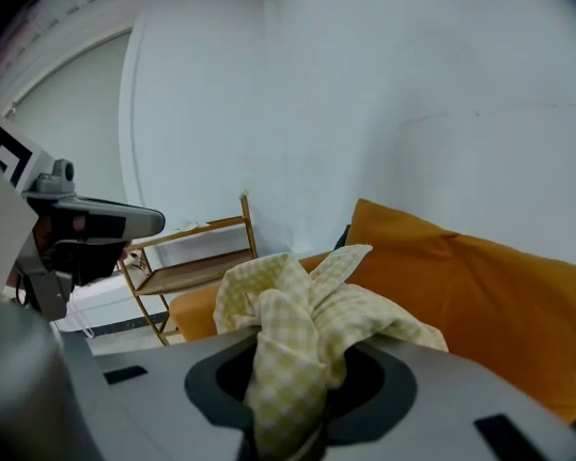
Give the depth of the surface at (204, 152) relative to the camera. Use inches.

34.2 inches.

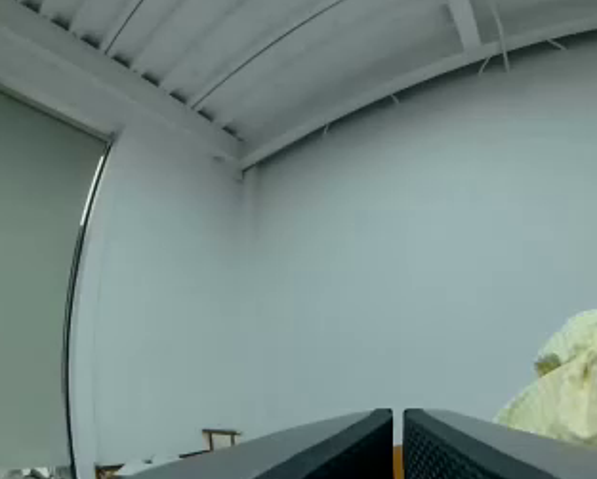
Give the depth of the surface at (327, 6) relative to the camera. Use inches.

53.7 inches.

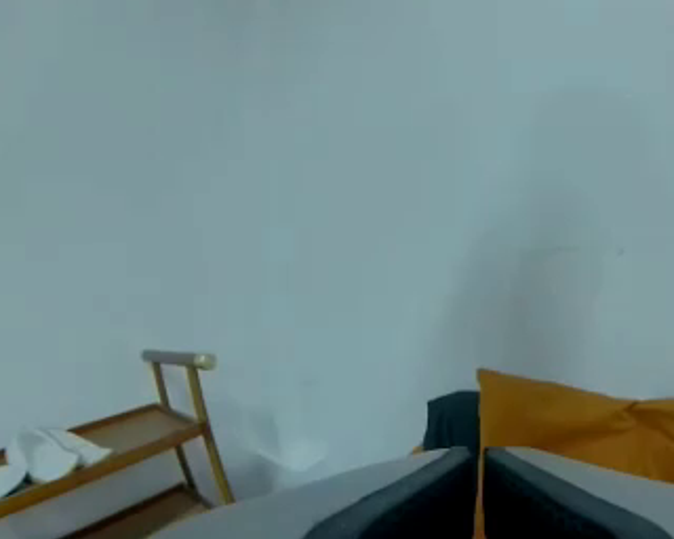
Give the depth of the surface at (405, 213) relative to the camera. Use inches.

25.4 inches.

